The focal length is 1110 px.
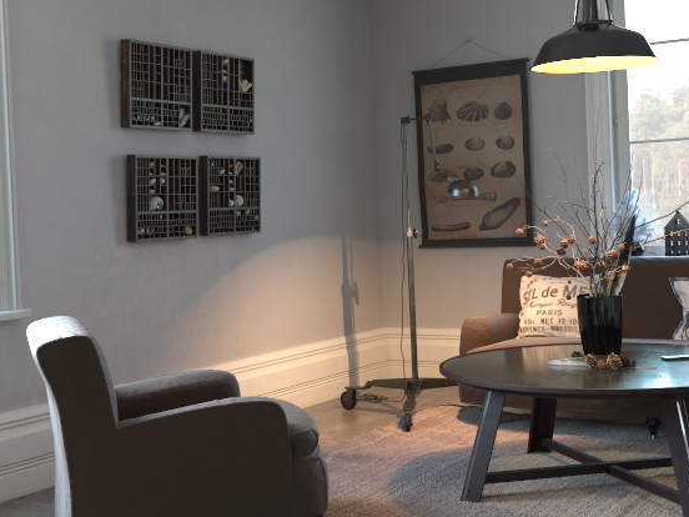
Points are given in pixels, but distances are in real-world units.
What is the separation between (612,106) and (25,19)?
345 cm

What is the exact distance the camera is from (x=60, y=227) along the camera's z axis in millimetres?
4861

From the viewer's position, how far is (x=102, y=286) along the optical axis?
16.7 feet

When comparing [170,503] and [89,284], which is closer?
[170,503]

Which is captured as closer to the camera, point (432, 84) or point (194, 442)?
point (194, 442)

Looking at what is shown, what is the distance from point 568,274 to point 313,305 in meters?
1.52

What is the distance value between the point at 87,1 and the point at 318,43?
1.98m

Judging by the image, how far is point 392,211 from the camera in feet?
23.8

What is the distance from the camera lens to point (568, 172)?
21.8ft

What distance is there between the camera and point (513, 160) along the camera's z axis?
6767mm

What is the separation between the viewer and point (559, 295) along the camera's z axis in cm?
584

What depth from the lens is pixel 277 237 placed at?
631 cm

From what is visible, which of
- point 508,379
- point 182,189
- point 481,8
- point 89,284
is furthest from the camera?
point 481,8

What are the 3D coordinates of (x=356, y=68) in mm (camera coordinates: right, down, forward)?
(75, -1223, 7086)

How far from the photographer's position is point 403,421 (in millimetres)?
5702

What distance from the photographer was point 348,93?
7.00 meters

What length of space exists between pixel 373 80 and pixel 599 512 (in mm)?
3927

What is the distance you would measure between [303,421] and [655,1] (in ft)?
12.7

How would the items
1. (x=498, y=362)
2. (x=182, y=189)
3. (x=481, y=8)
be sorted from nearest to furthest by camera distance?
(x=498, y=362)
(x=182, y=189)
(x=481, y=8)

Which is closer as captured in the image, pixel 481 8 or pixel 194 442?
pixel 194 442

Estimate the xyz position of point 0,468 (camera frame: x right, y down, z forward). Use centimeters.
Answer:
(-141, 86, 451)

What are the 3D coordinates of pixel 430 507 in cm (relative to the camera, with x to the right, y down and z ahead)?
(32, 93, 417)

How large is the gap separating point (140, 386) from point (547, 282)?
265 centimetres
